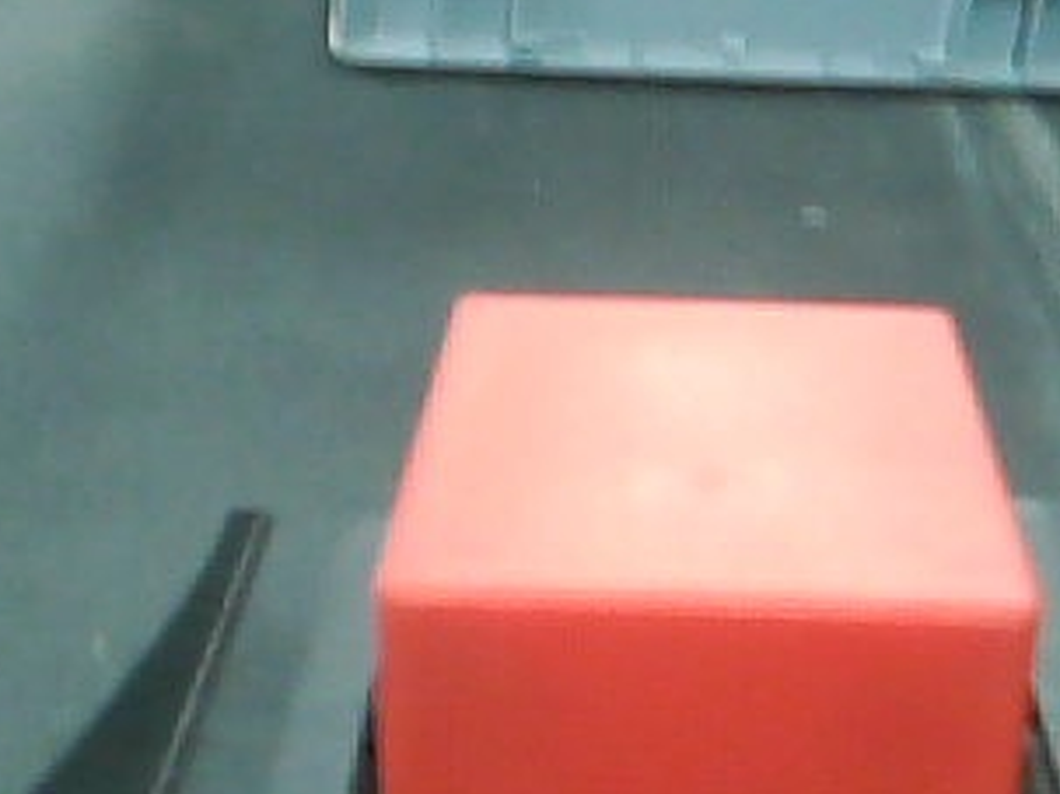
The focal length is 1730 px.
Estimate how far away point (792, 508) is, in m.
0.088
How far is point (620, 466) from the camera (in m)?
0.092
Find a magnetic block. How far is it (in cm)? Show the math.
Location: (715, 606)
Endpoints: (383, 671), (1030, 671)
Span in pixels = 1030 - 383 = 647 px
Actual span ≈ 3.1 cm
Distance = focal length × actual span / span in pixels = 1730 × 3.1 / 647 = 8.3 cm
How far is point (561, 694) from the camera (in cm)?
8.4
